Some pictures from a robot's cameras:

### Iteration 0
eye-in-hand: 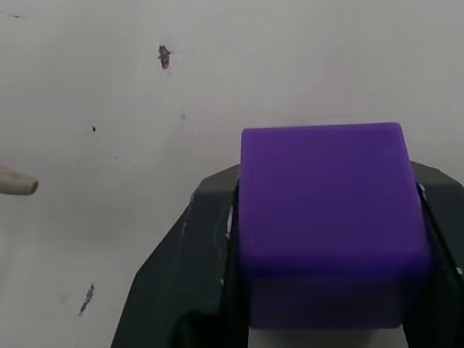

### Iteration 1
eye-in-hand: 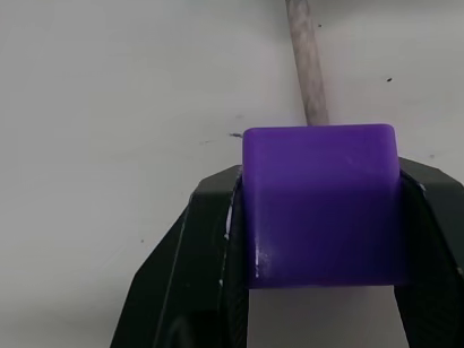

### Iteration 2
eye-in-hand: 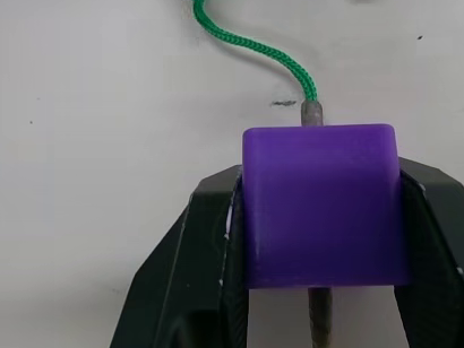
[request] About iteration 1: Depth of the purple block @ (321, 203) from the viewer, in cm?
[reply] 7.8
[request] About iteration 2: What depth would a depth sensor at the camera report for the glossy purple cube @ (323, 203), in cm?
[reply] 7.8
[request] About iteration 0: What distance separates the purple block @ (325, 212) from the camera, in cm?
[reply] 6.9
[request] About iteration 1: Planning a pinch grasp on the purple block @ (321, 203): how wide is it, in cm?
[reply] 2.8
